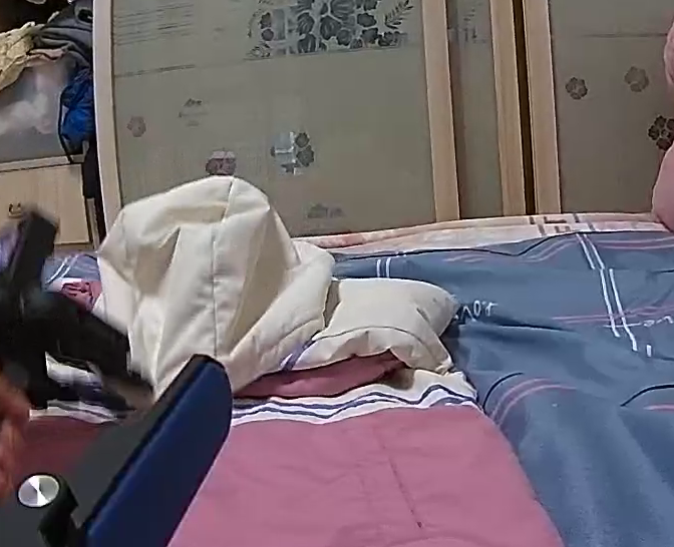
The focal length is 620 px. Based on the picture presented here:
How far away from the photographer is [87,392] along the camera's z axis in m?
0.443

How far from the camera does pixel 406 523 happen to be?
305 millimetres

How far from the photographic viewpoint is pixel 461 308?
2.277 ft

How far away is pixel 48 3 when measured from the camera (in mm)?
1501

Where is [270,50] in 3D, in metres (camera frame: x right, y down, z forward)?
(-0.160, -0.474, 1.283)

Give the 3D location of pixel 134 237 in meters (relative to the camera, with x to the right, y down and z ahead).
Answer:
(-0.193, -0.028, 0.565)

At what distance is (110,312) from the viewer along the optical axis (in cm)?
55.7

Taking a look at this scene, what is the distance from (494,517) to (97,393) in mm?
304

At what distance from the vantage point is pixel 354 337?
512mm

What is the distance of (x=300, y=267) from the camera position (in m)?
0.576

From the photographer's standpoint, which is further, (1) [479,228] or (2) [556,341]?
(1) [479,228]

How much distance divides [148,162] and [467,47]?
2.521ft

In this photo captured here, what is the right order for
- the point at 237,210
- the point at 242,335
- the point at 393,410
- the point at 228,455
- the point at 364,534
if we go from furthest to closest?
the point at 237,210 > the point at 242,335 > the point at 393,410 > the point at 228,455 > the point at 364,534

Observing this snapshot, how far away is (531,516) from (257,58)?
1192mm

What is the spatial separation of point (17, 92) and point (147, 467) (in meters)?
1.666

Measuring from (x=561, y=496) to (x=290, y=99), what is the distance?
1129 mm

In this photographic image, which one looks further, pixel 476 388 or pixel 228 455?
pixel 476 388

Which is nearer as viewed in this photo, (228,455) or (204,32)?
(228,455)

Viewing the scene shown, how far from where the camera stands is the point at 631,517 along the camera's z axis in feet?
0.952

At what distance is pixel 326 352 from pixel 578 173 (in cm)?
97.1

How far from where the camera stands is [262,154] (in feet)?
4.389

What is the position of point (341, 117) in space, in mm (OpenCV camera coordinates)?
(5, -331, 1300)

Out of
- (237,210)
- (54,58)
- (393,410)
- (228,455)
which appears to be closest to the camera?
(228,455)
